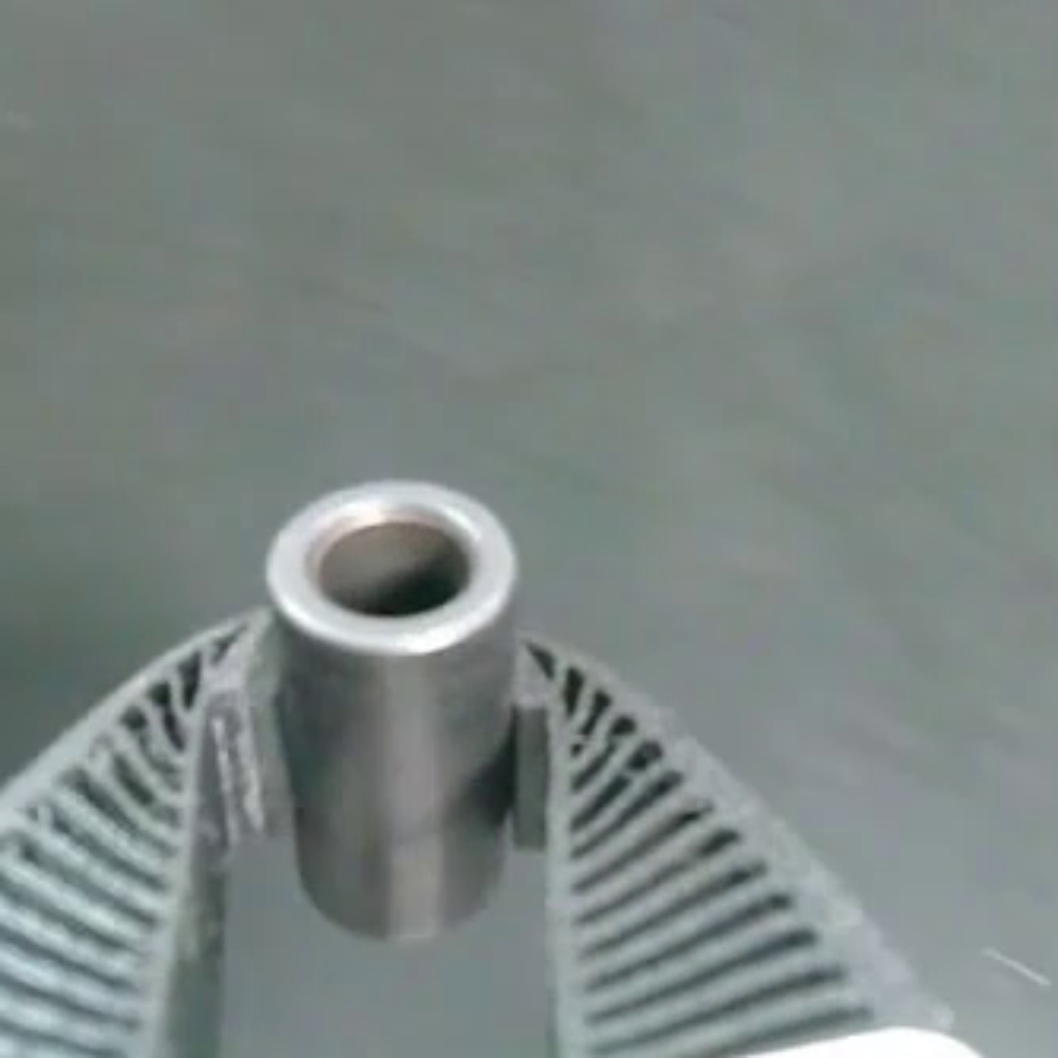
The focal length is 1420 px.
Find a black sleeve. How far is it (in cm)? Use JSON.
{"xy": [391, 755], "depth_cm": 11.4}
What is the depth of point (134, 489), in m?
0.239
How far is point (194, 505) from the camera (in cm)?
23.7
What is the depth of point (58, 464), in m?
0.242
